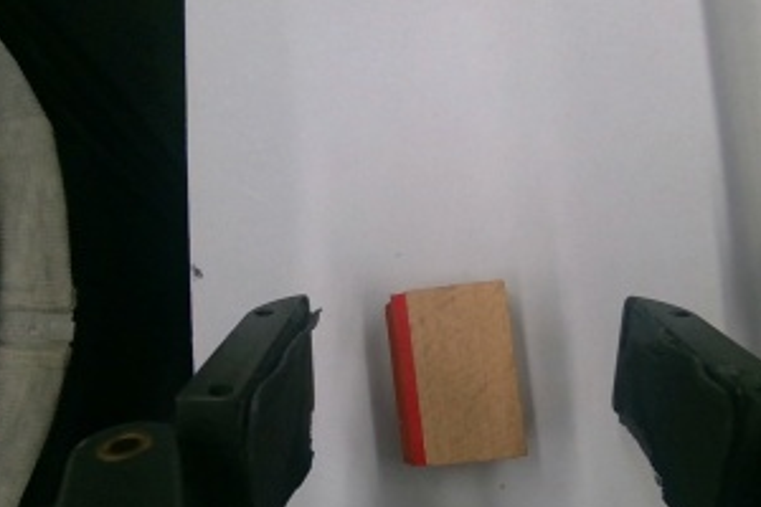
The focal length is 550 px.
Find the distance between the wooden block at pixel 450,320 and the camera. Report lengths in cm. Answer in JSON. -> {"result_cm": 11.1}
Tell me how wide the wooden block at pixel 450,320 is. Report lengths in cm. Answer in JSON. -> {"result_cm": 2.4}
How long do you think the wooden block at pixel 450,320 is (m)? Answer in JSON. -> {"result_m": 0.035}
